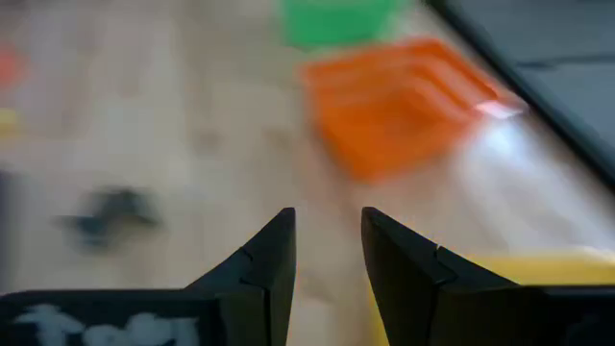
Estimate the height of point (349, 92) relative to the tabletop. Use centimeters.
roughly 2.6 centimetres
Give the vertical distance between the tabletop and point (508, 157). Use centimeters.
roughly 0.0 centimetres
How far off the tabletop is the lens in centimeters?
roughly 22.3 centimetres
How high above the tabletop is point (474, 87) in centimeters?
roughly 4.4 centimetres
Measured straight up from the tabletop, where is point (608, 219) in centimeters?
roughly 0.0 centimetres
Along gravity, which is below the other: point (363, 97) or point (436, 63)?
point (363, 97)
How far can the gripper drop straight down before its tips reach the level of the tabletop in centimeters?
roughly 12.6 centimetres
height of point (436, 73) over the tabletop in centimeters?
roughly 3.1 centimetres
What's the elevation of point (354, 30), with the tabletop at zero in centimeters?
roughly 2.6 centimetres
